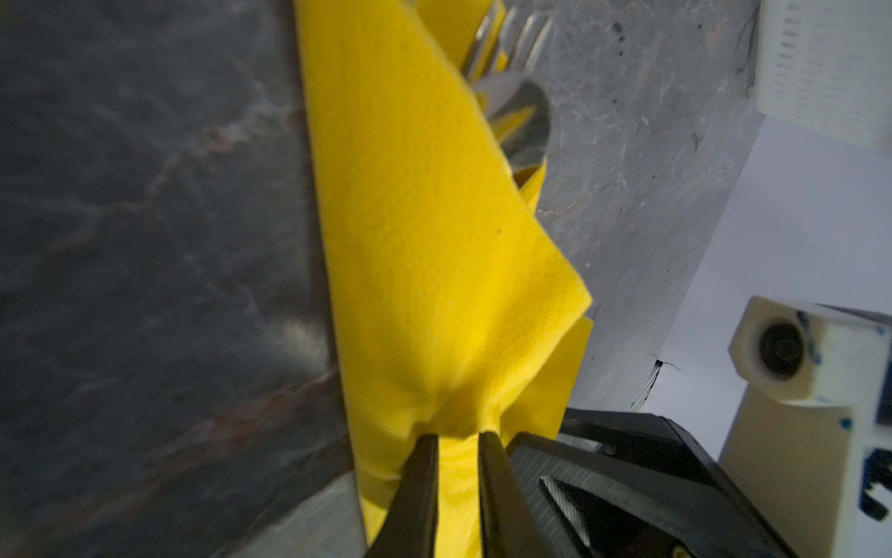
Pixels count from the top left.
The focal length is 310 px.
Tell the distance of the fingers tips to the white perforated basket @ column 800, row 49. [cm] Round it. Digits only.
28
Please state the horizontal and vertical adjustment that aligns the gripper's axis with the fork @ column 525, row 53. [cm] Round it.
right 2, up 10
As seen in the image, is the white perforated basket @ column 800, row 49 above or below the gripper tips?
above
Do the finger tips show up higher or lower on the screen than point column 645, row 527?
higher
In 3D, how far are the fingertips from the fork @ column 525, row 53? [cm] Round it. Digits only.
10
